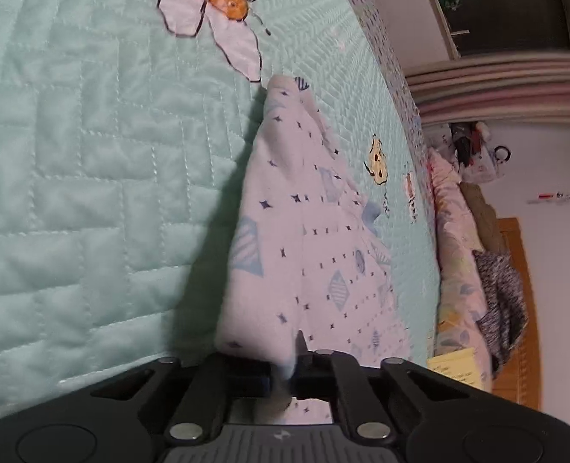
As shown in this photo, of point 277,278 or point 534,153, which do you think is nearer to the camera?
point 277,278

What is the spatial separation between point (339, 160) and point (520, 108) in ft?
8.235

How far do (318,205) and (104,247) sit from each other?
0.425ft

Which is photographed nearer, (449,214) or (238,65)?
(238,65)

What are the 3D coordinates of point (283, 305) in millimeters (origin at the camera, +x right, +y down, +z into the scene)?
(-1, 27, 113)

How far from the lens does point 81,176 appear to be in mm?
84

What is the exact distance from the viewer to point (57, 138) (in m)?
0.077

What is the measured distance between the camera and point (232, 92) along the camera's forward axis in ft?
0.527

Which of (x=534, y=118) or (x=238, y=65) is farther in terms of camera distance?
(x=534, y=118)

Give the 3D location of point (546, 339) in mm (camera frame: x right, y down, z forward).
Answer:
(1444, 545, 1233)

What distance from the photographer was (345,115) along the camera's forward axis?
33.8 cm

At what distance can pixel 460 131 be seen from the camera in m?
2.040

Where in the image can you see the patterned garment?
[299,241]

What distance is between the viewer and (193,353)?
4.46 inches

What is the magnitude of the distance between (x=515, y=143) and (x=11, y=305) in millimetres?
2995

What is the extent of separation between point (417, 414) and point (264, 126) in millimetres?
147

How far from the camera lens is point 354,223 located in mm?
246

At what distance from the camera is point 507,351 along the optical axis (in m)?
0.911
